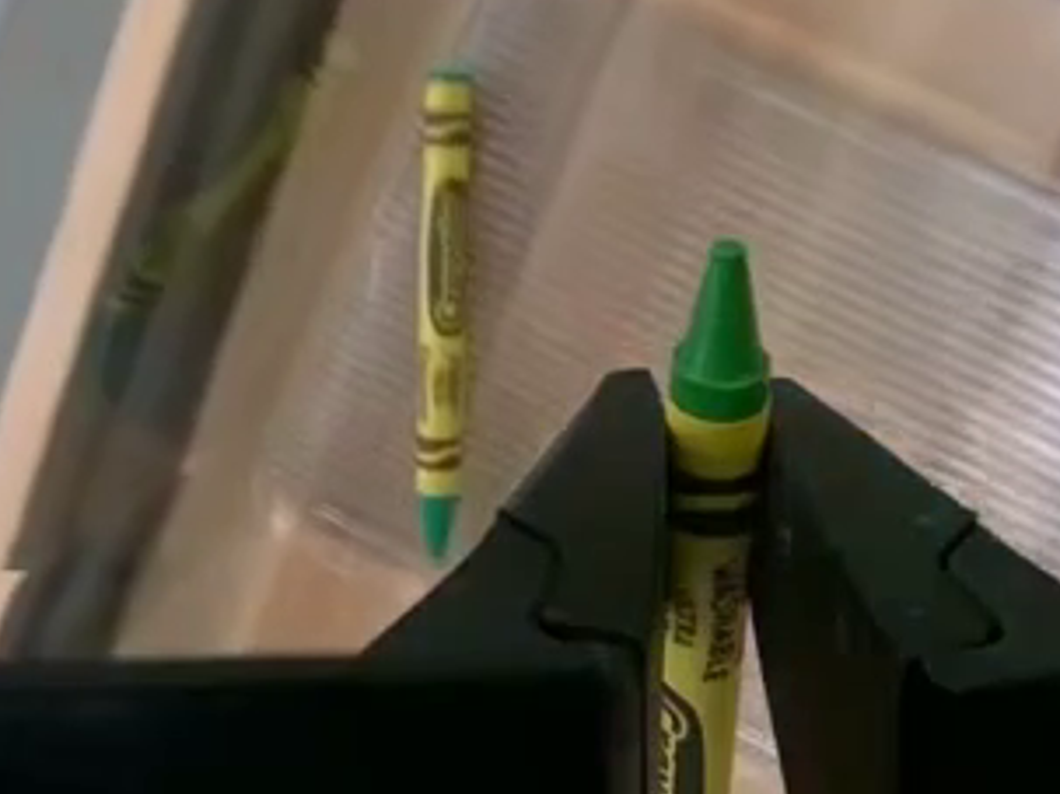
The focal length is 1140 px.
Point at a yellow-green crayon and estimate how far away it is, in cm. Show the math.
Location: (442, 222)
Endpoints: (441, 557), (447, 68)
Apparent size = sqrt((447 - 441)^2 + (557 - 68)^2) = 489 px
Physical size: about 9.5 cm
Distance = focal length * physical size / apparent size = 1140 * 9.5 / 489 = 22.1 cm
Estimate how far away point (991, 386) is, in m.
0.20
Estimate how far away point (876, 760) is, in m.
0.06
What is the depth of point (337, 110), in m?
0.22
